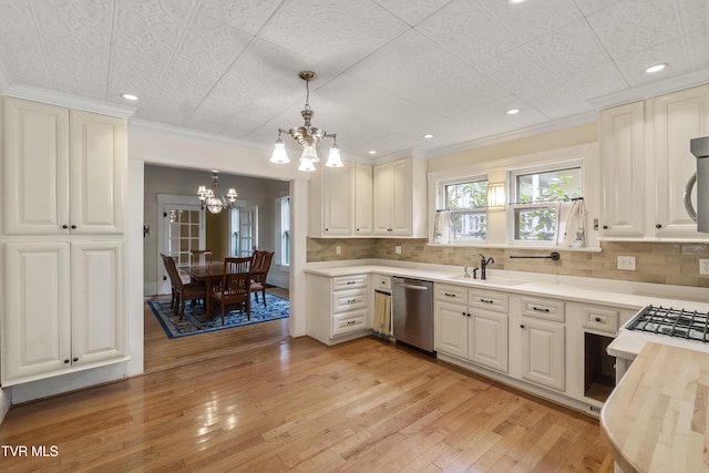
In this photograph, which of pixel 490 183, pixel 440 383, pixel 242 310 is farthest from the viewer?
pixel 242 310

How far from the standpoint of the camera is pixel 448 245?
3.97 meters

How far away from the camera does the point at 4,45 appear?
1799mm

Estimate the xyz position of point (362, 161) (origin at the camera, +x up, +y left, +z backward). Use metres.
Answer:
(1.03, -0.11, -4.51)

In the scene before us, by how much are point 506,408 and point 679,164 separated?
6.73ft

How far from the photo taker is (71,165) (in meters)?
2.50

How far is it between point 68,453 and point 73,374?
0.98 metres

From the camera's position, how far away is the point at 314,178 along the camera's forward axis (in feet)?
13.8

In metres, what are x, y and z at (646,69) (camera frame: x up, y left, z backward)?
(1.05, -1.82, -2.05)

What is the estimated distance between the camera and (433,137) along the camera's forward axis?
11.8 feet

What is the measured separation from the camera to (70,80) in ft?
7.27

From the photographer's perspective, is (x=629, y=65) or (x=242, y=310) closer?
(x=629, y=65)

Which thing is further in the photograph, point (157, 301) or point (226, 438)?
point (157, 301)

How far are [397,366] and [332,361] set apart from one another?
659 millimetres

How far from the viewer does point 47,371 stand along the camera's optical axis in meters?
2.45

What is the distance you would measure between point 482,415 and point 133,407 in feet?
8.61

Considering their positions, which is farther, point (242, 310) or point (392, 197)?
point (242, 310)

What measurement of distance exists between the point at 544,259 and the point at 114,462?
3.64m

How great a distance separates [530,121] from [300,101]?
2.10m

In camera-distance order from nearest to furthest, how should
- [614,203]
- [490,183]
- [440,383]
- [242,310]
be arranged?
[614,203], [440,383], [490,183], [242,310]

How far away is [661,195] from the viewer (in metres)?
2.22

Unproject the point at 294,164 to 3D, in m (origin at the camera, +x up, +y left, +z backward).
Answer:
(0.89, 0.75, -4.08)

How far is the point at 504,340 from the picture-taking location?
9.30 feet
